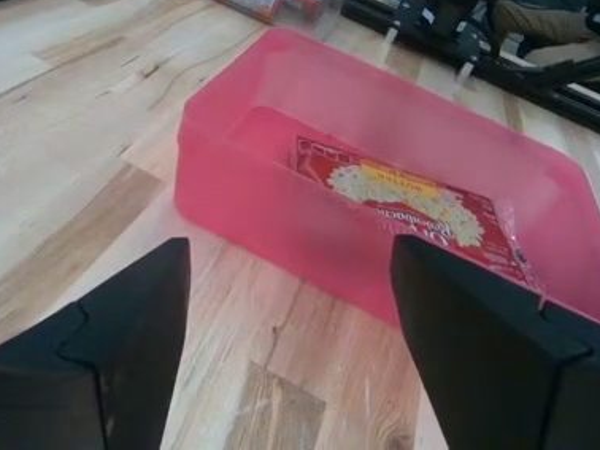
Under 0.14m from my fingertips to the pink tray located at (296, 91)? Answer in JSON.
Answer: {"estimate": false}
